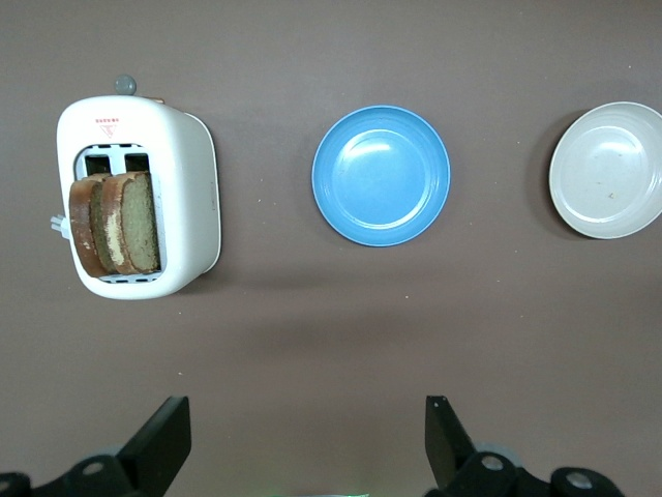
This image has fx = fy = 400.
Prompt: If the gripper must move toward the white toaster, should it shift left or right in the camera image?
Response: left

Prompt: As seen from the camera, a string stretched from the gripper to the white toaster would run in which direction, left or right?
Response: left

